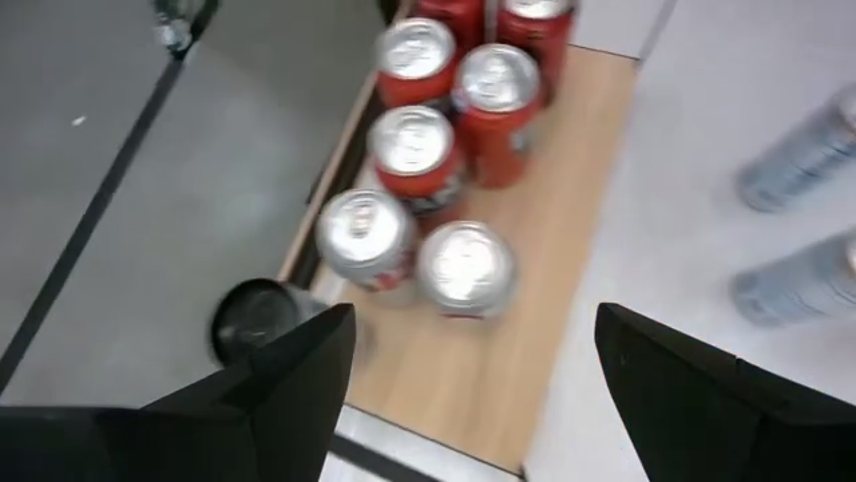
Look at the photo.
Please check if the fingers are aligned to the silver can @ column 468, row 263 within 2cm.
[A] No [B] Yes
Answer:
A
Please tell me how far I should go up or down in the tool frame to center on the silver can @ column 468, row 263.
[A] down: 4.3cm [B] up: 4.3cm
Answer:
A
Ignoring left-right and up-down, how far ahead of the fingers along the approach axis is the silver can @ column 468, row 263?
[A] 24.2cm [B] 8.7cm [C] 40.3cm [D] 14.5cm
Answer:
D
